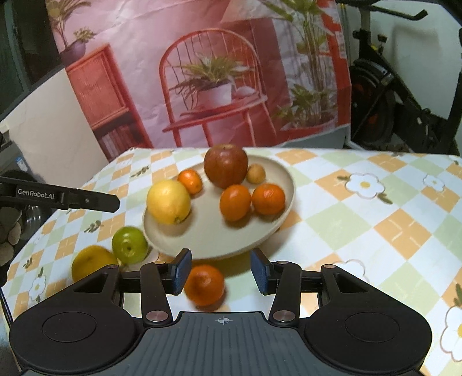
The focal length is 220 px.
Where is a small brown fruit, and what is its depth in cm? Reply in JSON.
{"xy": [255, 174], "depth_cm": 28.1}
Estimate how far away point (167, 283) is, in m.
0.093
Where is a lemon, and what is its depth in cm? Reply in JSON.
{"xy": [169, 200], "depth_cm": 24.7}
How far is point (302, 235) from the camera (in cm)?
21.0
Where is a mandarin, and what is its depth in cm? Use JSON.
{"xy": [268, 197], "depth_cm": 22.6}
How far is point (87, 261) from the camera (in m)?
0.191
